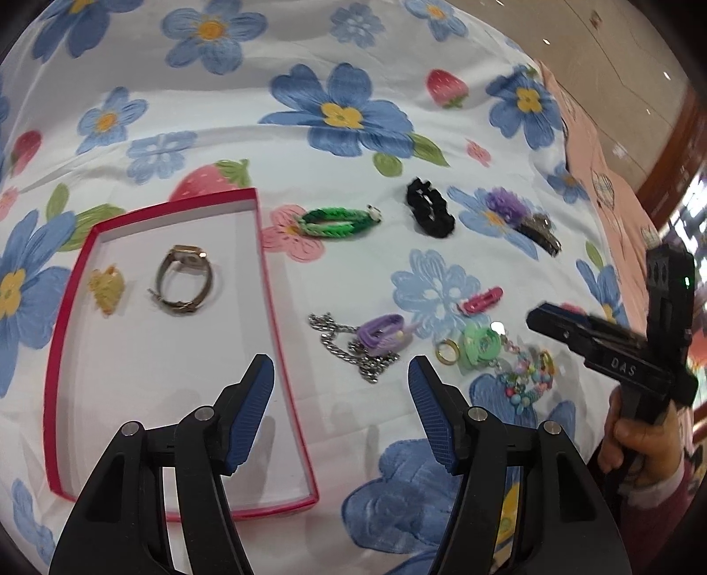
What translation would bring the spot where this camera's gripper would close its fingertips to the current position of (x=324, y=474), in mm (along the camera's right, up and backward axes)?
(-10, -86, -20)

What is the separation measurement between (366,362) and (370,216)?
0.158 metres

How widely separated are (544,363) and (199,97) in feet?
2.028

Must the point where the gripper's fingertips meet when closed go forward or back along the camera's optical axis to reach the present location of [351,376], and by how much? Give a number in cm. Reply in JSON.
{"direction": "forward", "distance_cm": 6.8}

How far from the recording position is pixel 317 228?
0.263 metres

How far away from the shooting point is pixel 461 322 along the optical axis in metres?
0.247

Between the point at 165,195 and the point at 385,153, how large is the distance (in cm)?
33.1

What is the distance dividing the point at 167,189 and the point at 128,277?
0.142m

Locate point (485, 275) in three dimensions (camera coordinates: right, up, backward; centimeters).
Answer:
(17.1, 1.9, -28.9)

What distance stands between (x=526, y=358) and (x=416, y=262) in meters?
0.155

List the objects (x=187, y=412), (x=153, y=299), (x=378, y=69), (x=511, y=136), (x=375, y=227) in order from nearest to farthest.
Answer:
(x=187, y=412) < (x=153, y=299) < (x=375, y=227) < (x=378, y=69) < (x=511, y=136)

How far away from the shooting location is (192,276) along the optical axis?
8.93 inches

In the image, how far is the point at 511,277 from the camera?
0.968 feet

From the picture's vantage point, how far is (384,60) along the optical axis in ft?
1.326

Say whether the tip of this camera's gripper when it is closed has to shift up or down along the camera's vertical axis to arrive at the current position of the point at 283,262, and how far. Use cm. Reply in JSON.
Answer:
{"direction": "up", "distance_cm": 6.1}

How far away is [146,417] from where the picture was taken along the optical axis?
148 mm

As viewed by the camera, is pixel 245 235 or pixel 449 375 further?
pixel 245 235

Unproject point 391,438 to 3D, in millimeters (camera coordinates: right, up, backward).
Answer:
(36, -105, -171)

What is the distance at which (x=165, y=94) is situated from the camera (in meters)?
0.298

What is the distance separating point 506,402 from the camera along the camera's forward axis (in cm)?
19.6

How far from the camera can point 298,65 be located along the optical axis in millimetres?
365

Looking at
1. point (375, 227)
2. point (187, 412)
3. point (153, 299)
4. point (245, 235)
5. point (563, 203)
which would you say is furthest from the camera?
point (563, 203)

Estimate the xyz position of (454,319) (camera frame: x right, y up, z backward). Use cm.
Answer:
(11.0, -2.7, -24.8)

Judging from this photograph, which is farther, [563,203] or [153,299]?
[563,203]

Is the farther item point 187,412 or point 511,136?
point 511,136

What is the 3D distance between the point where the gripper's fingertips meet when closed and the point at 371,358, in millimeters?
85

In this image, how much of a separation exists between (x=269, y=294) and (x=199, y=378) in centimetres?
8.4
